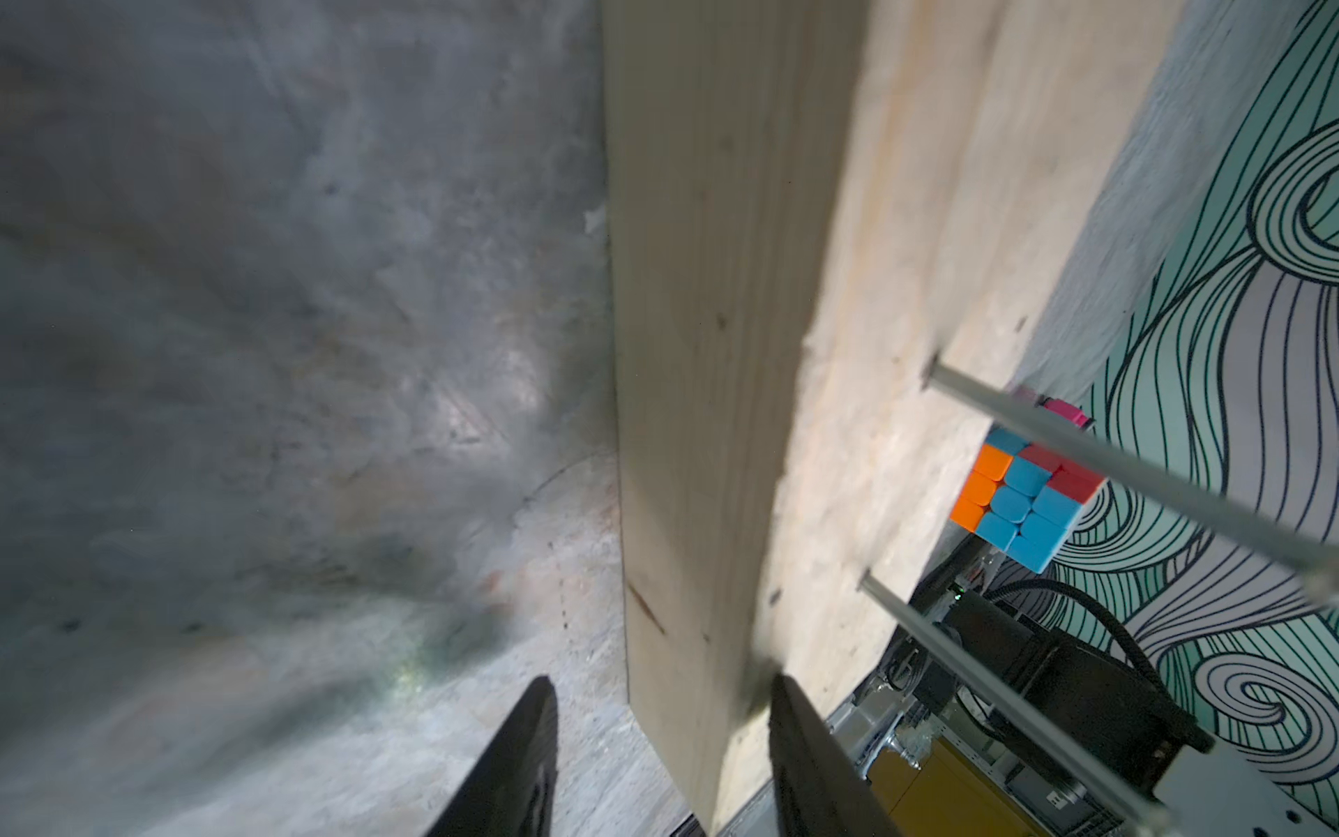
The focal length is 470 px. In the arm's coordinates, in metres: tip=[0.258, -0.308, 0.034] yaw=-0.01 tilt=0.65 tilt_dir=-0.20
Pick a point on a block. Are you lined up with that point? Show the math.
Block: pixel (997, 530)
Where the gripper would land if lowered straight down: (595, 602)
Gap right in the picture: about 0.250 m
Gap up in the picture: about -0.108 m (as if seen from straight overhead; perspective puts the point's pixel above the landing spot)
Picture right, in the arm's axes = (cos(yaw), sin(yaw)) = (cos(-0.01), sin(-0.01)) = (1.000, -0.010)
Picture up, in the arm's axes = (-sin(yaw), cos(yaw)) = (0.010, 1.000)
Move = gap right * picture right + gap up * picture up = 0.250 * (1.000, -0.010) + (-0.108) * (0.010, 1.000) = (0.249, -0.111) m
Goal = tip + move = (0.258, -0.308) + (0.249, -0.111) = (0.507, -0.419) m
Length of the move = sqrt(0.249^2 + (-0.111)^2) = 0.273 m
Lined up (within 0.02 m)? 0.273 >= 0.02, so no
